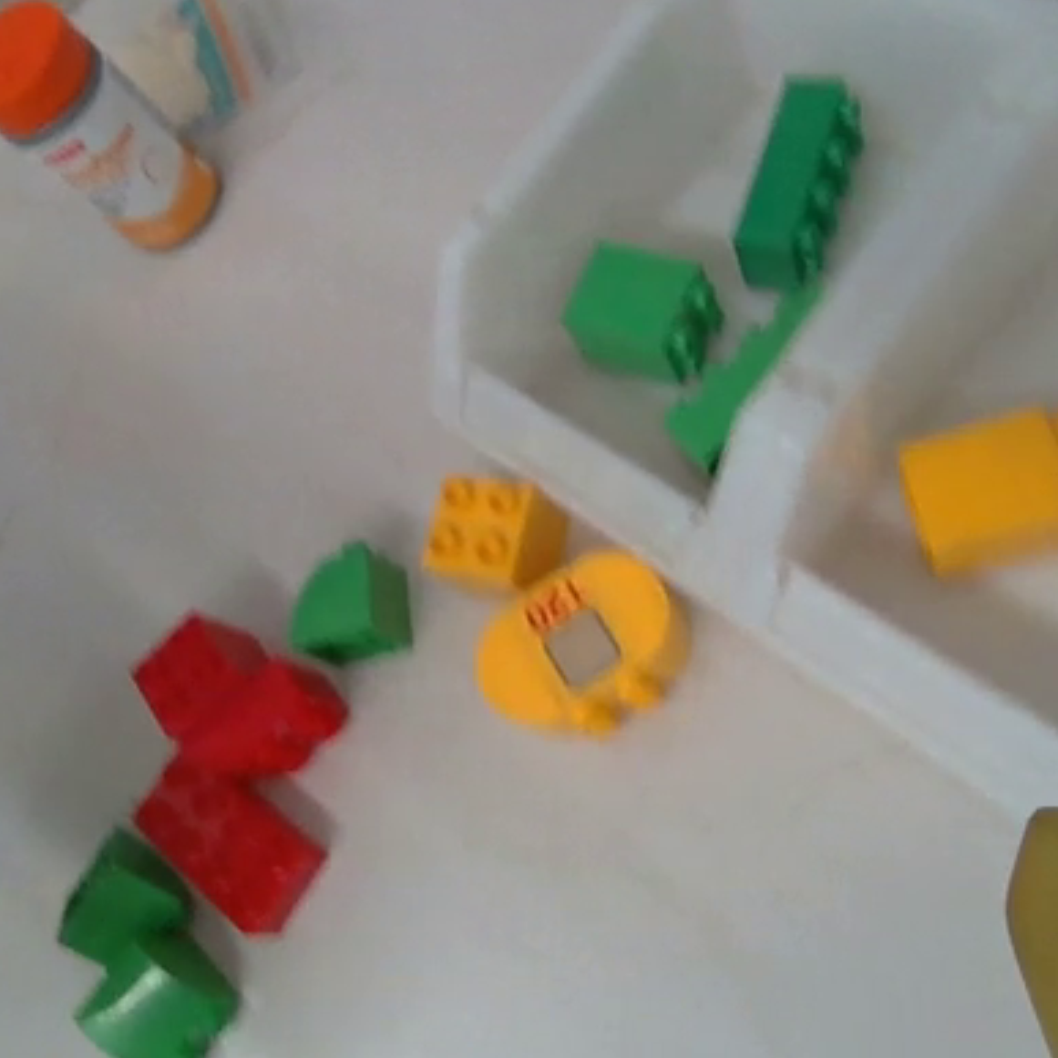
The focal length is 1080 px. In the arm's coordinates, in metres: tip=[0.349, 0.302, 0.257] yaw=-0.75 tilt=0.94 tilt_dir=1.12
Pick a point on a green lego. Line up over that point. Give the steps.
Green lego: at (641, 310)
Spot straight below the gripper: (790, 916)
Offset right in the image ~ -0.023 m
Offset up in the image ~ 0.179 m
Image right, in the arm's axes = (cos(yaw), sin(yaw)) = (cos(-0.75), sin(-0.75)) = (0.732, -0.682)
Image up, in the arm's axes = (-sin(yaw), cos(yaw)) = (0.682, 0.732)
Move = offset right * image right + offset up * image up = -0.023 * (0.732, -0.682) + 0.179 * (0.682, 0.732) = (0.105, 0.147) m
Goal = tip + move = (0.349, 0.302) + (0.105, 0.147) = (0.454, 0.449) m
Length of the move = sqrt(0.105**2 + 0.147**2) = 0.181 m
Lined up to begin with (within 0.02 m)? 0.181 >= 0.02, so no
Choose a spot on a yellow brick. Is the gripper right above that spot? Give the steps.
Yellow brick: at (496, 529)
Spot straight below the gripper: (790, 916)
Offset right in the image ~ -0.073 m
Offset up in the image ~ 0.110 m
Image right, in the arm's axes = (cos(yaw), sin(yaw)) = (cos(-0.75), sin(-0.75)) = (0.732, -0.682)
Image up, in the arm's axes = (-sin(yaw), cos(yaw)) = (0.682, 0.732)
Move = offset right * image right + offset up * image up = -0.073 * (0.732, -0.682) + 0.110 * (0.682, 0.732) = (0.022, 0.130) m
Goal = tip + move = (0.349, 0.302) + (0.022, 0.130) = (0.371, 0.432) m
Length of the move = sqrt(0.022**2 + 0.130**2) = 0.132 m
Lined up (within 0.02 m)? 0.132 >= 0.02, so no
